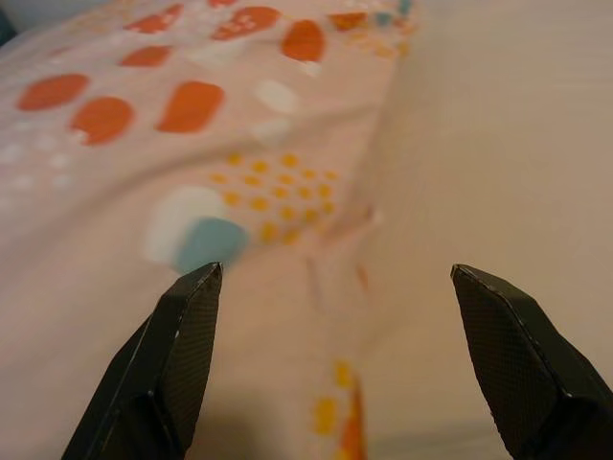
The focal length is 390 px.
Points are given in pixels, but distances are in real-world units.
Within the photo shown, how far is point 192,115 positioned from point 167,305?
0.111 m

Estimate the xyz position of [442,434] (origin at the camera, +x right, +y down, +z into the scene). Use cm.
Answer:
(6.8, 10.1, 18.9)

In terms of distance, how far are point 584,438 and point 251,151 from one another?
0.138m

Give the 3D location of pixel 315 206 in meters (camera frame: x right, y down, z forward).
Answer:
(0.005, -0.009, 0.165)

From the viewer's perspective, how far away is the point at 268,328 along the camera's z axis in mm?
123

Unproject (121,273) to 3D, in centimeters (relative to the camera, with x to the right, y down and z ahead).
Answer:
(-5.9, 1.5, 12.5)

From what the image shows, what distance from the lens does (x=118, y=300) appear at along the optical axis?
0.119m

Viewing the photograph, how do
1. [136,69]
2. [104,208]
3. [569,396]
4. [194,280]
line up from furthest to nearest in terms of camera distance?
1. [136,69]
2. [104,208]
3. [194,280]
4. [569,396]

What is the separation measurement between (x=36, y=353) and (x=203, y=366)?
5.4cm

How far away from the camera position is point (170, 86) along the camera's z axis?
0.185 meters

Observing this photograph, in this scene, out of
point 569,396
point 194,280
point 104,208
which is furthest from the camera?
point 104,208

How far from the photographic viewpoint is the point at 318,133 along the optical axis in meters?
0.181

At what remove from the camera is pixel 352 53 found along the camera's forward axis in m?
0.212

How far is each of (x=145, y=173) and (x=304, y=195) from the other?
63 millimetres

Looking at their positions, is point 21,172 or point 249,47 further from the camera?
point 249,47

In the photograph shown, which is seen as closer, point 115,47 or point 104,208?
point 104,208

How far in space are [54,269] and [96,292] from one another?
0.063 ft

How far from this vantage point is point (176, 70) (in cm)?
19.4

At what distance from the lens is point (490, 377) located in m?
0.090

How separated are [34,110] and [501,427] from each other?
0.225 meters

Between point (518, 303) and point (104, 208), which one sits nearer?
point (518, 303)

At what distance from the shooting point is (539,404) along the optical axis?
0.072m

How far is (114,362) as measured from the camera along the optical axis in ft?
0.240
